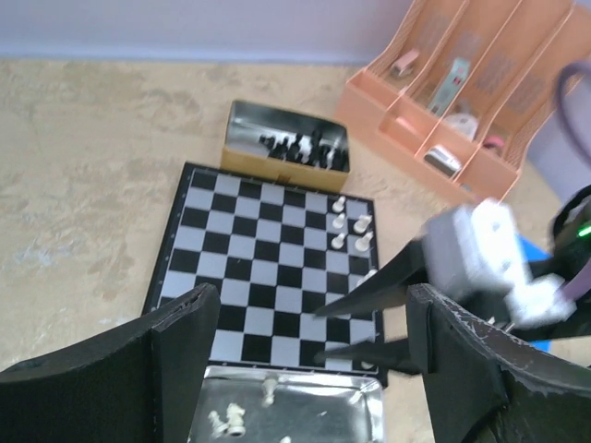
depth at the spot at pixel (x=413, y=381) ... 481 millimeters
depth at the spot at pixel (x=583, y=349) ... 569 millimeters
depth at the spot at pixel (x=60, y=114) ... 585 millimeters
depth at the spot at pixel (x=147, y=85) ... 661 millimeters
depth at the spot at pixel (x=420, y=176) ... 681 millimeters
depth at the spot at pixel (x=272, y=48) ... 788 millimeters
